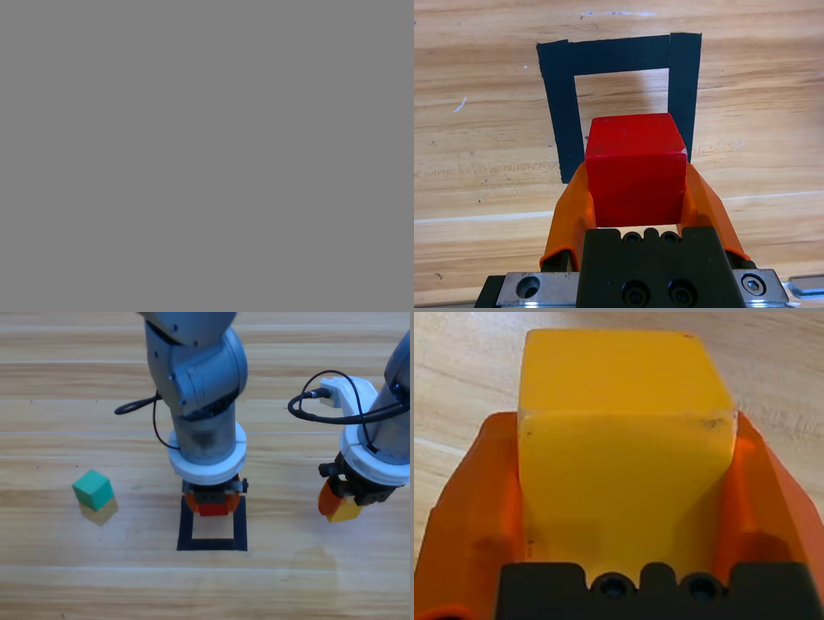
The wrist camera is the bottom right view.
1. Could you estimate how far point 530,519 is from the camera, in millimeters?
Around 122 millimeters
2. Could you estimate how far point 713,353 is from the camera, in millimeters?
Around 204 millimeters
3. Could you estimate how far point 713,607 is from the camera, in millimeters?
Around 80 millimeters
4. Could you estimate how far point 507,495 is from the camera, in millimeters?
Around 114 millimeters
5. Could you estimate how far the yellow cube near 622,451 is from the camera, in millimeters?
Around 116 millimeters
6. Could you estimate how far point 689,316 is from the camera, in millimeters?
Around 198 millimeters
